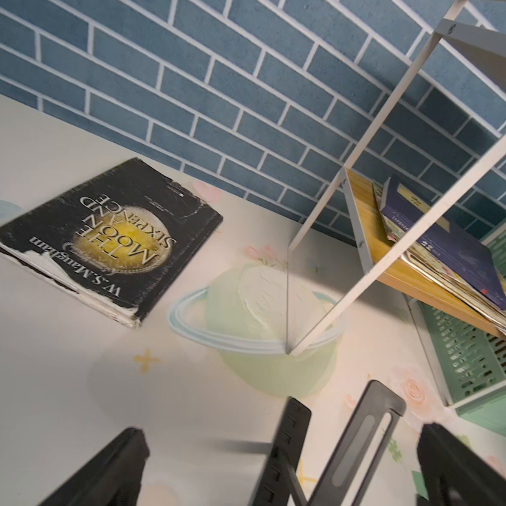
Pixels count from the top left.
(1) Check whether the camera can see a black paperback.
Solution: yes
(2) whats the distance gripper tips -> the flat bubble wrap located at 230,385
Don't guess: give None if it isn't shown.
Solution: None
